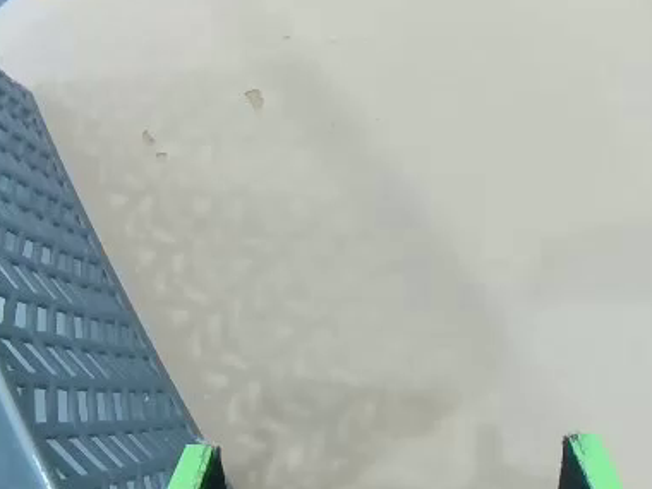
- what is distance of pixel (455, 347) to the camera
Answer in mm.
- About 254 mm
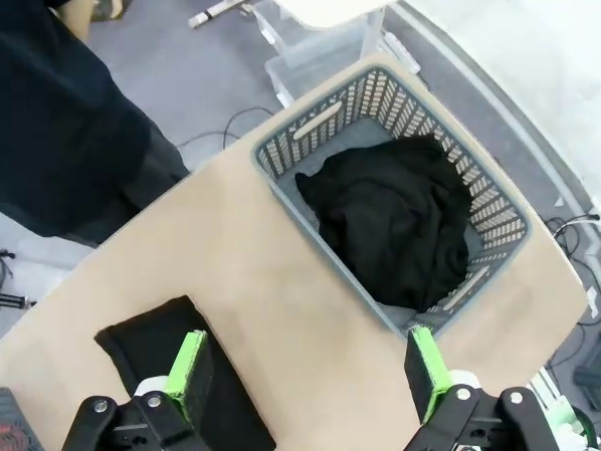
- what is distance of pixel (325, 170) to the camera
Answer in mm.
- About 513 mm
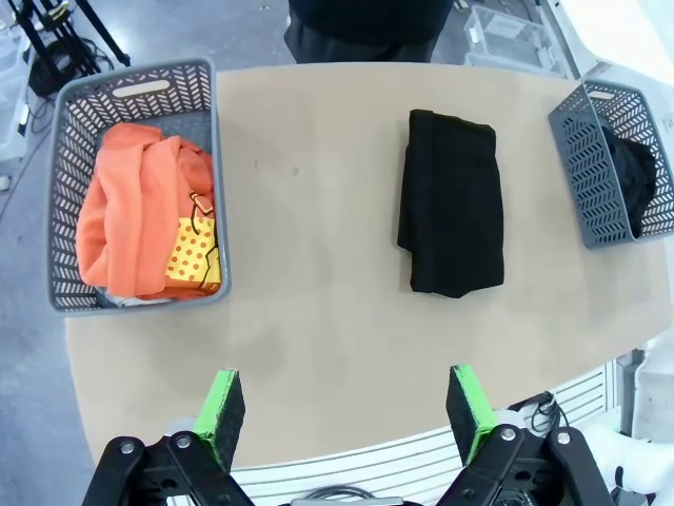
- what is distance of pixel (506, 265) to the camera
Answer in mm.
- About 571 mm
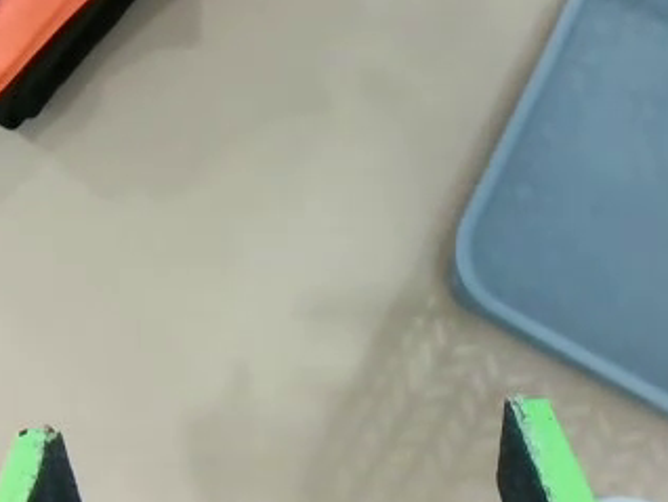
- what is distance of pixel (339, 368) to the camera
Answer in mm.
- About 372 mm
